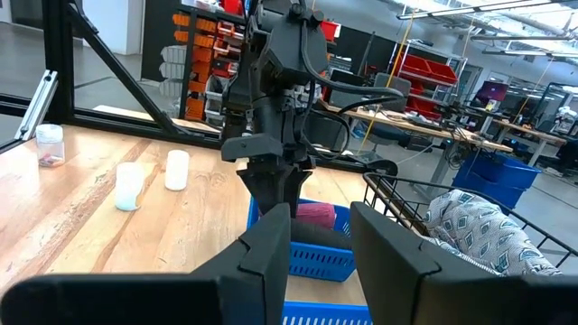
- The grey-blue patterned cloth at x=466, y=221: left or right of the hand?
- right
- The small white bottle at x=177, y=159: left or right of the hand?
- left
- How far forward is the small white bottle at x=177, y=159, measured from the fingertips along where the gripper points?
- 35.2 cm
